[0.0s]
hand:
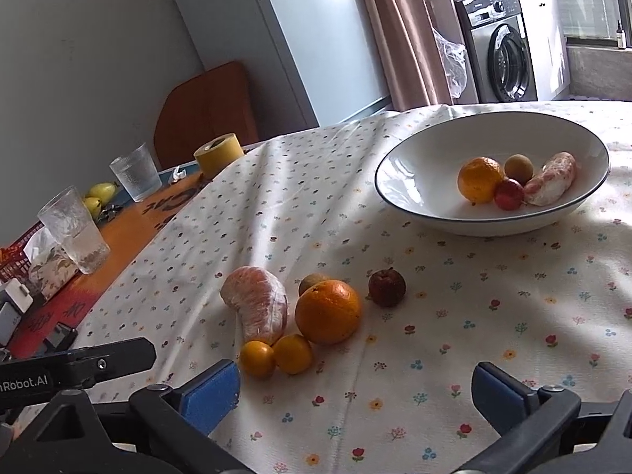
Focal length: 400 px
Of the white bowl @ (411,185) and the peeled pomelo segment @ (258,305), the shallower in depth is the peeled pomelo segment.
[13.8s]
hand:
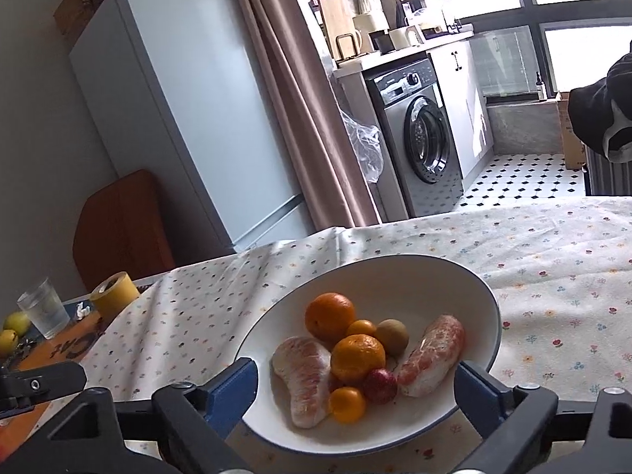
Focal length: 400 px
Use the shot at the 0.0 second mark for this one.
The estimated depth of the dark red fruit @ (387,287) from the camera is 26.4 cm.
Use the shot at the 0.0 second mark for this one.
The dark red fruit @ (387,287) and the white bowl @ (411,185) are 13.5 cm apart.
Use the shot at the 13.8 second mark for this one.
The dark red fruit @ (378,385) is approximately 2.4 cm in width.
